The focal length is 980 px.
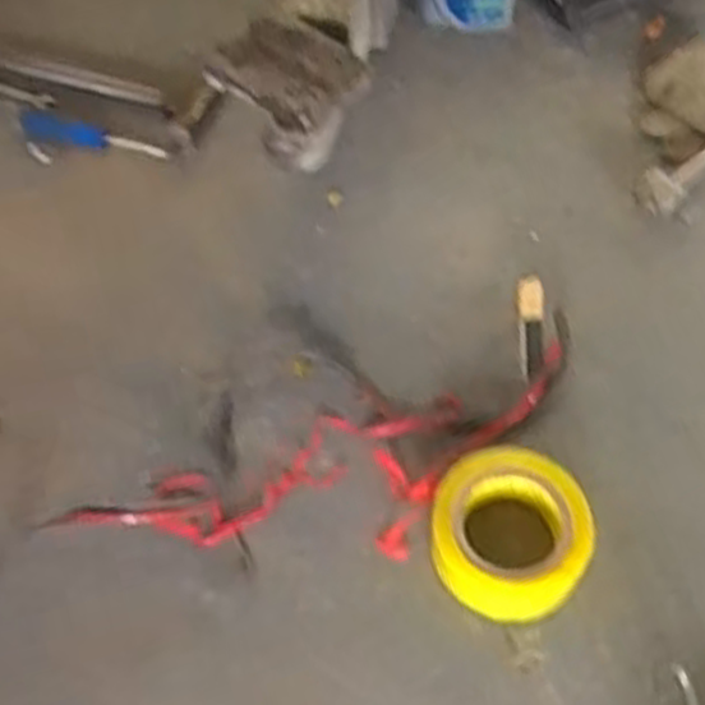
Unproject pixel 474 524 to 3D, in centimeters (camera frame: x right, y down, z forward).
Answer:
(9.5, 13.3, 78.7)

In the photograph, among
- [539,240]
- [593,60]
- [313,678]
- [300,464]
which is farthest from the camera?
[593,60]

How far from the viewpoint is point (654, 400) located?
32.61 inches

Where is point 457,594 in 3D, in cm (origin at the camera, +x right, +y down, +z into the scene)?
(7.7, 17.6, 74.0)

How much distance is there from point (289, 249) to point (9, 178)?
0.310m

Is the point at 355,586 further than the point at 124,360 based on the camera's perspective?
No

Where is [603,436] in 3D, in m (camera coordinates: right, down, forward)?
(0.203, 0.066, 0.807)

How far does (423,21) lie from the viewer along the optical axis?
1.073 m

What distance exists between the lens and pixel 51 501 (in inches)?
30.94

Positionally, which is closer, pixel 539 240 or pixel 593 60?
pixel 539 240

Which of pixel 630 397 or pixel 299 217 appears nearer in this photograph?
pixel 630 397

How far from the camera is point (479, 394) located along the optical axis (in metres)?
0.830

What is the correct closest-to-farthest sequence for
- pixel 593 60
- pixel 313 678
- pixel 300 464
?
pixel 313 678 < pixel 300 464 < pixel 593 60

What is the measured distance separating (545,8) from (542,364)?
41.5cm

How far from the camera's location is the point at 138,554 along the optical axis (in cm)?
76.6

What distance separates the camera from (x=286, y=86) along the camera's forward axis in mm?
787

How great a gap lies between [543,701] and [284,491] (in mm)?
245

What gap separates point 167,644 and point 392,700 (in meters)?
0.169

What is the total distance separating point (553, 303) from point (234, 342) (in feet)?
0.927

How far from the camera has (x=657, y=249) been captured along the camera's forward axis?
2.914ft

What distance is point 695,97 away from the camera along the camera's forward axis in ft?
3.232

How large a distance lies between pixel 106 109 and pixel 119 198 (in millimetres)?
93

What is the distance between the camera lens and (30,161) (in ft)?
3.183
